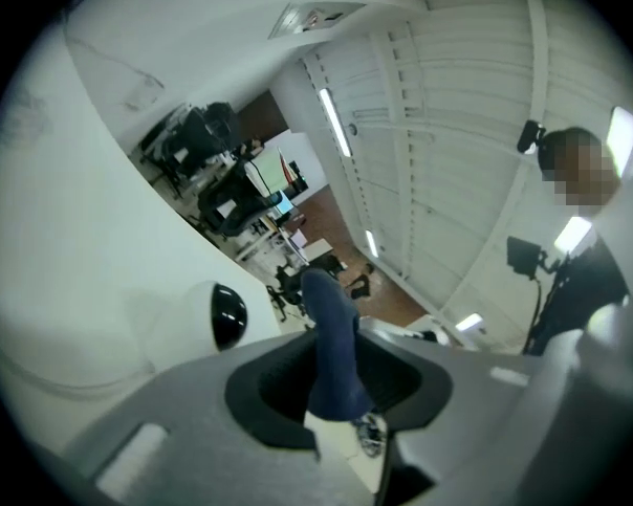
In camera coordinates, the surface at <216, 156> has a depth of 4.4 ft.
A string stretched from the surface at <345, 144> to the surface at <295, 245> would measure 6.2 ft.
The surface at <401, 134> appears at a camera distance of 5.2 ft.
